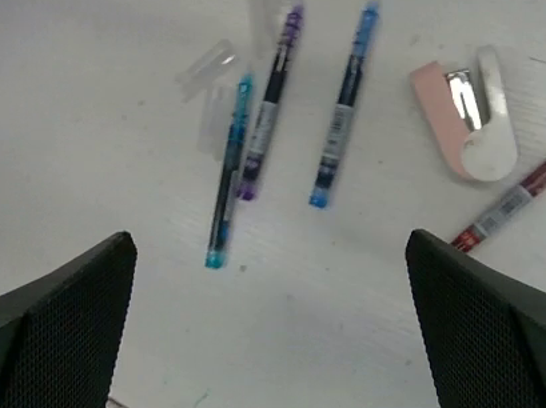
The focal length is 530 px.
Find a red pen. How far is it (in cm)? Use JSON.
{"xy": [519, 195], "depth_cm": 25.5}
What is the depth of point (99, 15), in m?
0.35
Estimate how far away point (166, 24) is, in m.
0.33
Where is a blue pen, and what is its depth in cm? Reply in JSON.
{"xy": [341, 122], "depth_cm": 28.5}
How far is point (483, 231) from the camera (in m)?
0.26
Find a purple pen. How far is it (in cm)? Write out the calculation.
Pixel: (267, 118)
Opposite edges: (244, 199), (299, 3)
Size in the image = √((299 − 244)² + (199 − 3)²) = 204 px
True size ≈ 11.6 cm
Distance = focal length × true size ÷ size in the image = 530 × 11.6 ÷ 204 = 30.1 cm
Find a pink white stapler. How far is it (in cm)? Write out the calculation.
Pixel: (477, 142)
Opposite edges: (455, 72), (487, 180)
Size in the image = √((487 − 455)² + (180 − 72)²) = 113 px
True size ≈ 5.5 cm
Distance = focal length × true size ÷ size in the image = 530 × 5.5 ÷ 113 = 25.8 cm
